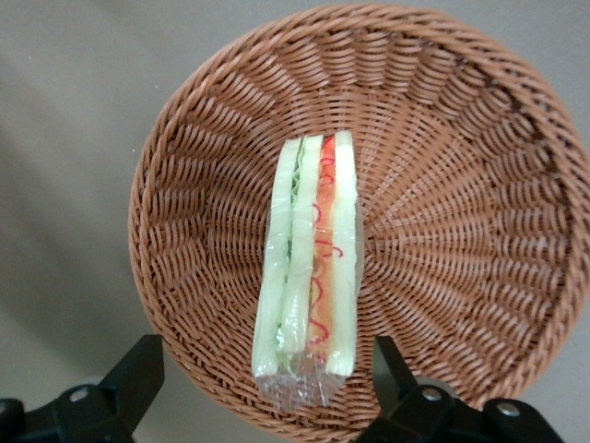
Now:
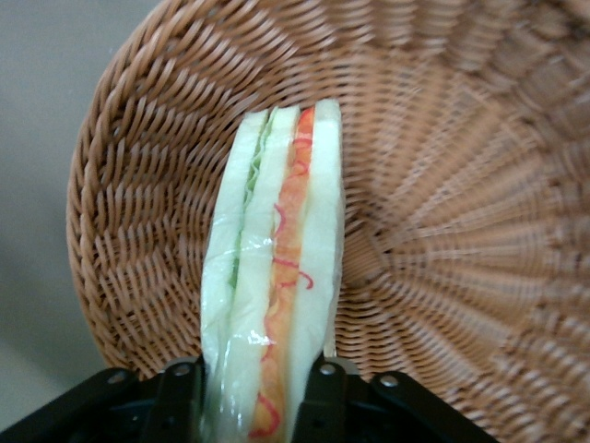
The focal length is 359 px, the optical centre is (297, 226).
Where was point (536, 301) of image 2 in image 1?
[484, 275]
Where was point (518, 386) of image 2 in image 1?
[472, 340]
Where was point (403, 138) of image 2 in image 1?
[380, 153]
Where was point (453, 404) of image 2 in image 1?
[424, 360]
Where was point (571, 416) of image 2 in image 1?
[506, 357]
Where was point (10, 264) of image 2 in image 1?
[65, 256]
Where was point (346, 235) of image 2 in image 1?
hidden
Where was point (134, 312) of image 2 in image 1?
[174, 288]
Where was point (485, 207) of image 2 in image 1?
[442, 203]
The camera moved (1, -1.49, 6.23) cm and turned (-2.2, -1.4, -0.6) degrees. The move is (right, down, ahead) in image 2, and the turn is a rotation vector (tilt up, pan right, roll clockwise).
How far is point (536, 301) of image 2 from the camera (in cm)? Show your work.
Match in image 1: (484, 275)
Lens distortion: small
With the camera's turn undone = (484, 275) rotated by (2.2, 1.4, 0.6) degrees = (494, 264)
Shift in x = 494 − 536 = -42 px
Pixels from centre = 494 − 297 = 197 px
Depth = (focal length × move right − pixels from centre × move ahead) / shift = (359 × 1 − 197 × 6.23) / (-42) = (359 − 1227.31) / (-42) = -868.31 / (-42) = 20.7 cm
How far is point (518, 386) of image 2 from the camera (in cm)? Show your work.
Match in image 1: (472, 340)
Lens distortion: small
With the camera's turn undone = (472, 340) rotated by (2.2, 1.4, 0.6) degrees = (480, 328)
Shift in y = 328 − 386 = -58 px
Pixels from centre = 328 − 226 = 102 px
Depth = (focal length × move down − pixels from centre × move ahead) / shift = (359 × (-1.49) − 102 × 6.23) / (-58) = (-534.91 − 635.46) / (-58) = -1170.37 / (-58) = 20.2 cm
